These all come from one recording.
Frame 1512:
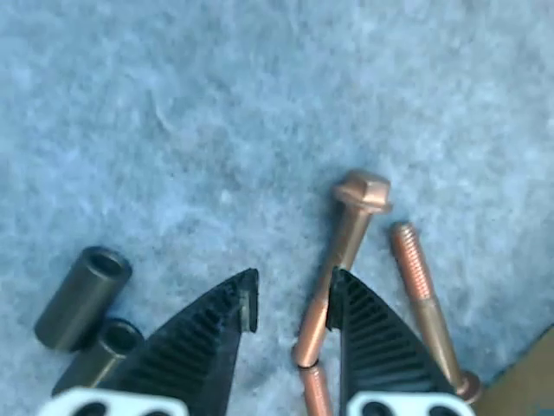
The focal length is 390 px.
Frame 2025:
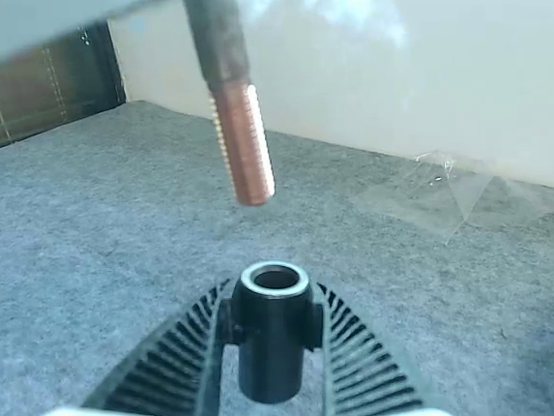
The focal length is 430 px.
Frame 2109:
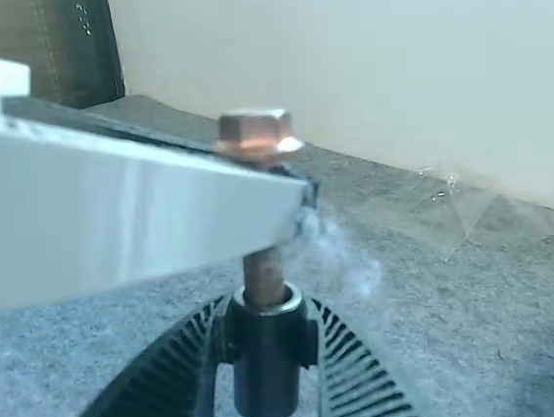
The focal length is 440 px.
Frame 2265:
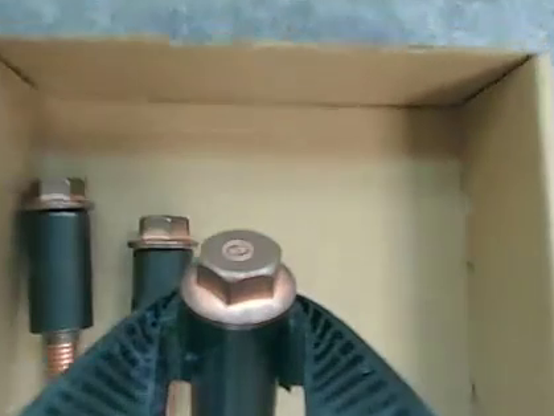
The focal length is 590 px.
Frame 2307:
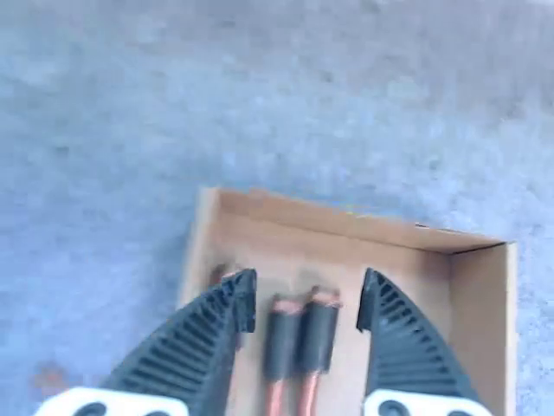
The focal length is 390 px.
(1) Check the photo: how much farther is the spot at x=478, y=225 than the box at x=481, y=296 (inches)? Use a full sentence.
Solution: The difference in camera distance, the spot at x=478, y=225 minus the box at x=481, y=296, is 1.6 in.
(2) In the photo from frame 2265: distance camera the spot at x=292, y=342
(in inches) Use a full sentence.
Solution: Relative to the camera, the spot at x=292, y=342 sits at a depth of 4.5 in.
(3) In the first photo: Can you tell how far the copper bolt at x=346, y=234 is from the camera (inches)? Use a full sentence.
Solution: Seen from the camera, the copper bolt at x=346, y=234 lies at a depth of 5.1 in.
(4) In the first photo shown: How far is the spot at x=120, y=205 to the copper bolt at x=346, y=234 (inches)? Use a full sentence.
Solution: distance from the spot at x=120, y=205 to the copper bolt at x=346, y=234 is roughly 3.1 in
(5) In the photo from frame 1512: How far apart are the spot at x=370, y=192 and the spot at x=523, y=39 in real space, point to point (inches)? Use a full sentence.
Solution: The spot at x=370, y=192 and the spot at x=523, y=39 are 2.7 in apart.
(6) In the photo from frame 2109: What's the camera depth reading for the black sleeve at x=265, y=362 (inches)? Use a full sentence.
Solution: Looking through the camera, the black sleeve at x=265, y=362 is about 4.3 in away.
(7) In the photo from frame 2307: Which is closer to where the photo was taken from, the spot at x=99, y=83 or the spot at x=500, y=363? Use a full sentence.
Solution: The spot at x=99, y=83 and the spot at x=500, y=363 differ in depth, and the closer of them is the spot at x=500, y=363.
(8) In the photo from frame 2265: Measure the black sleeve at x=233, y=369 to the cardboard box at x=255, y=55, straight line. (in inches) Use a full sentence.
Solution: Measured point to point, the black sleeve at x=233, y=369 and the cardboard box at x=255, y=55 are 3.3 in apart.
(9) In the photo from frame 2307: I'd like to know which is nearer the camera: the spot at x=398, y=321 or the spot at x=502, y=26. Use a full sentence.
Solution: Looking at the spot at x=398, y=321 and the spot at x=502, y=26, what sits nearer the lens is the spot at x=398, y=321.
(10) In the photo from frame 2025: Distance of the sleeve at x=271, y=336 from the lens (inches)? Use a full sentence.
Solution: The depth of the sleeve at x=271, y=336 is 4.3 in.
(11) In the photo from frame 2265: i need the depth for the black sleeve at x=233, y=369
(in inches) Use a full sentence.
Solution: The black sleeve at x=233, y=369 lies at roughly 4.4 in from the camera.
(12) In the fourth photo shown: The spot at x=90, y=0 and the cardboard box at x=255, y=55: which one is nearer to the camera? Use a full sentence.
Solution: In the comparison between the spot at x=90, y=0 and the cardboard box at x=255, y=55, the closer to the camera is the cardboard box at x=255, y=55.
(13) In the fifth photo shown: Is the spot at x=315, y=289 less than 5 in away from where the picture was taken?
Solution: nope
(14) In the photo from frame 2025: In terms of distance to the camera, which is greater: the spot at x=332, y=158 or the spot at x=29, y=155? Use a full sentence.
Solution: Checking the spot at x=332, y=158 against the spot at x=29, y=155, the farther from the camera turns out to be the spot at x=29, y=155.
